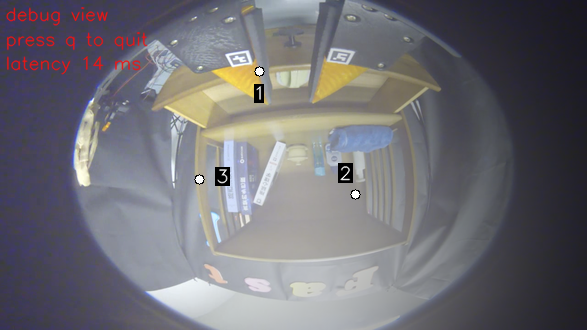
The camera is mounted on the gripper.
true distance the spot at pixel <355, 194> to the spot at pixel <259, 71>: 66.9 cm
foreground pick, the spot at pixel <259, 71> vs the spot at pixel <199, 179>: the spot at pixel <259, 71>
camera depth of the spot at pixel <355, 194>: 61.5 cm
